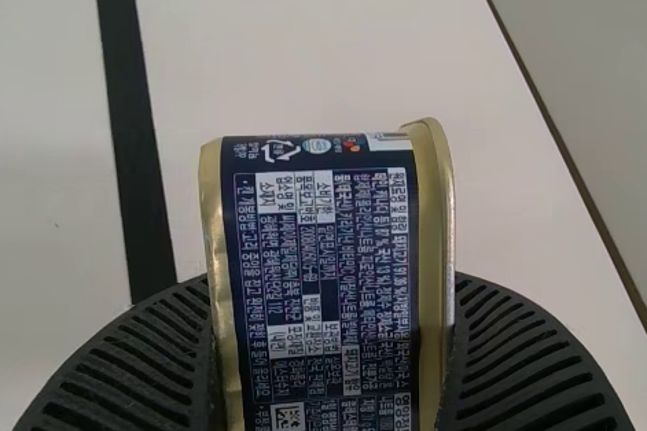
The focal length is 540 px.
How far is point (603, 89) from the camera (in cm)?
51.4
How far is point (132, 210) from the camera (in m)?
0.309
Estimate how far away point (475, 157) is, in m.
0.415
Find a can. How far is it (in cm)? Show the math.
Pixel: (328, 228)
Endpoints: (216, 334), (452, 312)
Apparent span = √((452 - 216)² + (334 - 312)²) = 237 px
Physical span ≈ 4.5 cm
Distance = focal length · physical span / apparent span = 540 · 4.5 / 237 = 10.3 cm
